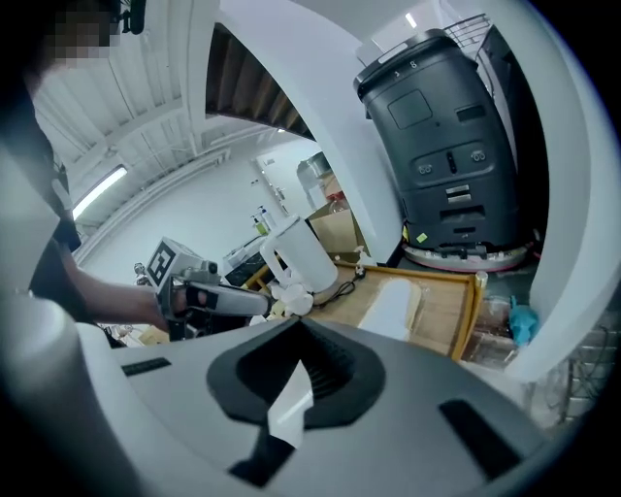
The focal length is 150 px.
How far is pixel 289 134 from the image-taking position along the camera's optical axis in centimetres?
336.2

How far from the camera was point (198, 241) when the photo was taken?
2.545m

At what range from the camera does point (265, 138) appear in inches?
116.96

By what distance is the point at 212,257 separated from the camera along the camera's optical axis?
267.5 centimetres

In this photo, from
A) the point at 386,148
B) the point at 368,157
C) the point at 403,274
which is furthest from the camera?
the point at 368,157

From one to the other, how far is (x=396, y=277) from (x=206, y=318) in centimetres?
43.6

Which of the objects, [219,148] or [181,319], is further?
[219,148]

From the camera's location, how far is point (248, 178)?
9.808ft

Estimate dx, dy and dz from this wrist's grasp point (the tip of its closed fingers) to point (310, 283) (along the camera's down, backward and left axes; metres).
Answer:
(0.070, -0.396, -0.037)

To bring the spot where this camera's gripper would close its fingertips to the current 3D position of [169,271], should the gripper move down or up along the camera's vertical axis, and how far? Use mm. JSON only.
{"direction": "up", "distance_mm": 23}

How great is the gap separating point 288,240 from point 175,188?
3.335m

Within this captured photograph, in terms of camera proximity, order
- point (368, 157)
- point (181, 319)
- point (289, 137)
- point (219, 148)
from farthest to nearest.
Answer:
point (289, 137) → point (219, 148) → point (368, 157) → point (181, 319)

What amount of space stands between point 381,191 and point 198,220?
3099mm

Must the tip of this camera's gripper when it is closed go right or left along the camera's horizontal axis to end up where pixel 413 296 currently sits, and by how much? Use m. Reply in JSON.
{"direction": "right", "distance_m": 0.264}

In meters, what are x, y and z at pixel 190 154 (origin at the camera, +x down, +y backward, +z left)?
(-1.819, -2.133, 2.160)

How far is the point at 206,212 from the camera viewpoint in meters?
2.610

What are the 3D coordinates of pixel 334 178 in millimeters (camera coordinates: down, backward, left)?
(-647, -1250, -291)

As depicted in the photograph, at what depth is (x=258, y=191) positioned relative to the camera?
3101mm

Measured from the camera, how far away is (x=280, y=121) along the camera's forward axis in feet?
6.199

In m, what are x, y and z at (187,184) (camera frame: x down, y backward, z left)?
(-1.303, -2.400, 2.335)

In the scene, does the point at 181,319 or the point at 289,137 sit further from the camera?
the point at 289,137

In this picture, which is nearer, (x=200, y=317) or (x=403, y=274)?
(x=200, y=317)

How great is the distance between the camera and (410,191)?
580 mm

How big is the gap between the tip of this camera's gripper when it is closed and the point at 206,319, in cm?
15.8

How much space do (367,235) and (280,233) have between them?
1.876 feet

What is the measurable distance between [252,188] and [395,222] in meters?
3.002
